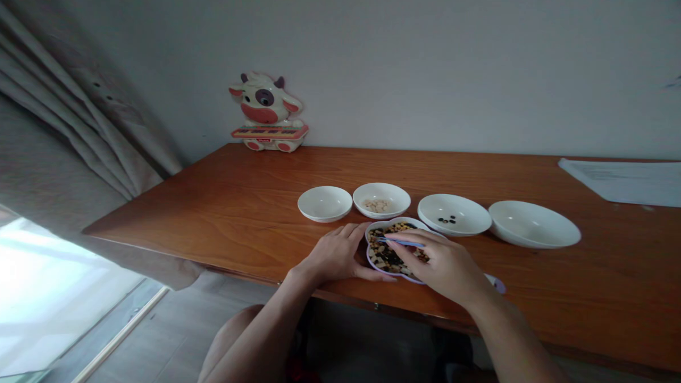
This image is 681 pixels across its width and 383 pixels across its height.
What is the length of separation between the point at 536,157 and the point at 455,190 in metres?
0.328

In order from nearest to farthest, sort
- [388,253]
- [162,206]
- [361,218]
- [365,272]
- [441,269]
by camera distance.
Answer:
[441,269]
[365,272]
[388,253]
[361,218]
[162,206]

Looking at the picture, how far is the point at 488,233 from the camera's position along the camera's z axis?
1.143 feet

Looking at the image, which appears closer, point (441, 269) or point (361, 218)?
point (441, 269)

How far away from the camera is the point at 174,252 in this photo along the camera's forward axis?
13.78 inches

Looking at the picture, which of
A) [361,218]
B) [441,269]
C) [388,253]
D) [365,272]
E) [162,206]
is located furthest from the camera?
[162,206]

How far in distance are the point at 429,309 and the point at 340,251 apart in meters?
0.167

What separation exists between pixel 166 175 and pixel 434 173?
88.0 centimetres

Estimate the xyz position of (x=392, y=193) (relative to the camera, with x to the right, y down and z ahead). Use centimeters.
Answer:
(11.6, 0.7, 41.1)

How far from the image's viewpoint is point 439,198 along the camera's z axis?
381 mm

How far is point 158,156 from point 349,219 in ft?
2.213

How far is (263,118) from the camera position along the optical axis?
0.603 metres

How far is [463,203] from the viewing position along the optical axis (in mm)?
378

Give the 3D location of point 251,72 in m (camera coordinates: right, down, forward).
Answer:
(-0.265, -0.469, 0.507)

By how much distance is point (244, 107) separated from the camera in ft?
1.924

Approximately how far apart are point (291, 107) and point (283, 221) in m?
0.495

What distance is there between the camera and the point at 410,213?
0.417 metres

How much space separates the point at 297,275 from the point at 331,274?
0.167ft

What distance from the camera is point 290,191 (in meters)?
0.495

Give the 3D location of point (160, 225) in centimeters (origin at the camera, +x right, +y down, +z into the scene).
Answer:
(-46.1, 11.6, 41.5)

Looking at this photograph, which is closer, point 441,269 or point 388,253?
point 441,269

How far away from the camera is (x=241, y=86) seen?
1.748 ft

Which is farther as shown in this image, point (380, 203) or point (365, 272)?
point (380, 203)
